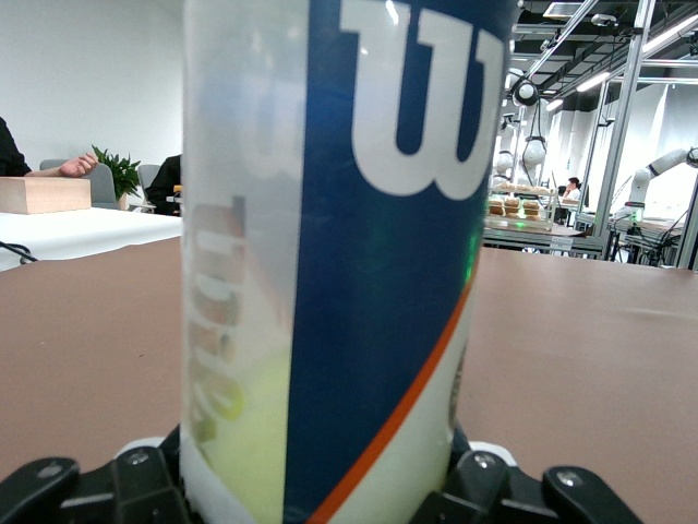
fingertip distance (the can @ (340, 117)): 0.129 meters
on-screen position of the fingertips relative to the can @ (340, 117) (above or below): below
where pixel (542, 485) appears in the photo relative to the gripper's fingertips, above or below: below
